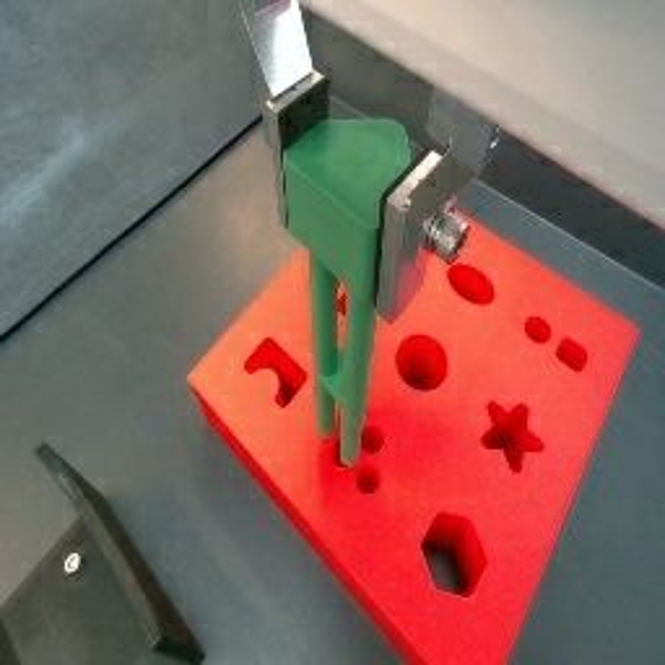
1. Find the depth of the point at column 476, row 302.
about 32.6 centimeters
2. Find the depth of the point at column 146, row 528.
about 28.5 centimeters
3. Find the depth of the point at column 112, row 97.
about 41.3 centimeters
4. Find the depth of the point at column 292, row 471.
about 24.8 centimeters
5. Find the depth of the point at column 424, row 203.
about 10.5 centimeters
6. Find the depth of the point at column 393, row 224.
about 10.6 centimeters
